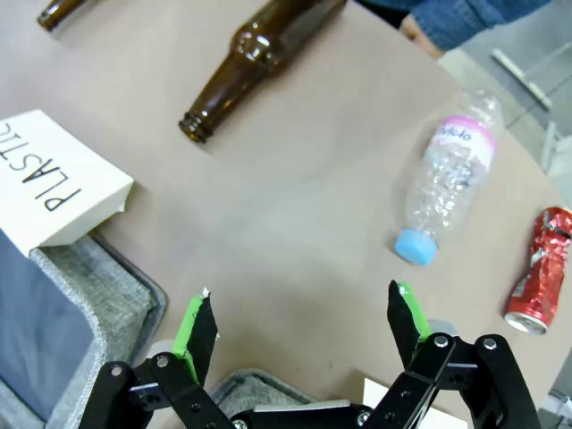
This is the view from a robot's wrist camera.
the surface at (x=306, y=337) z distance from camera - 8.1 in
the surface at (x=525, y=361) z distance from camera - 8.6 in
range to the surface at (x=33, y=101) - 8.6 in
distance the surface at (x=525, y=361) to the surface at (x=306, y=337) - 8.4 in
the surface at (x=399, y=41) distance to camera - 9.1 in
